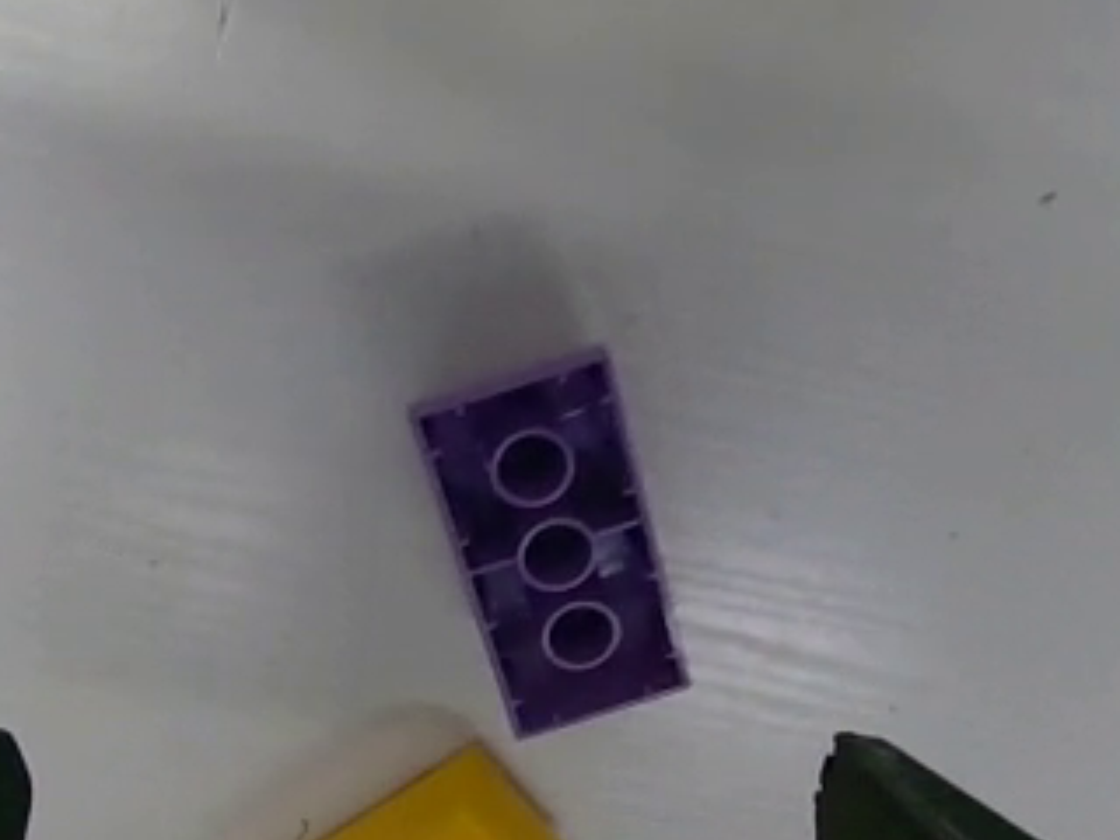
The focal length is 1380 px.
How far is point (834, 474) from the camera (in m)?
0.242
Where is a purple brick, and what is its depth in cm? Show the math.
Location: (530, 460)
Edge pixels: (464, 573), (644, 517)
Size in pixels = √((644 - 464)² + (573 - 517)²) = 189 px
Real size ≈ 3.0 cm
Distance = focal length × real size / size in pixels = 1380 × 3.0 / 189 = 21.9 cm
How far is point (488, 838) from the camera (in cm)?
25.2
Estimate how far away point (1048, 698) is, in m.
0.271
